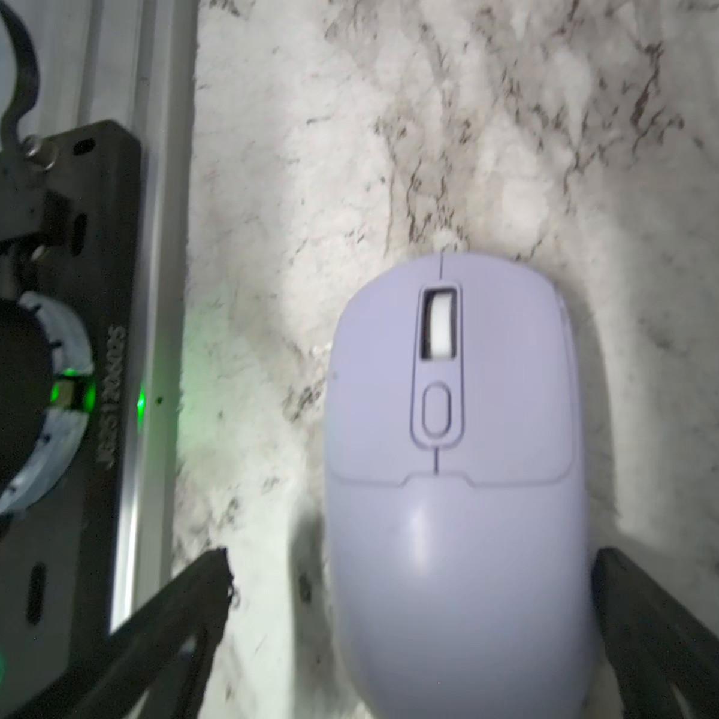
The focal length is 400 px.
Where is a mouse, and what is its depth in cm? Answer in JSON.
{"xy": [449, 467], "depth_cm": 8.1}
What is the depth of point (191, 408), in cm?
13.4
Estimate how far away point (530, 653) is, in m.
0.076
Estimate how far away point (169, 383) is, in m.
0.136
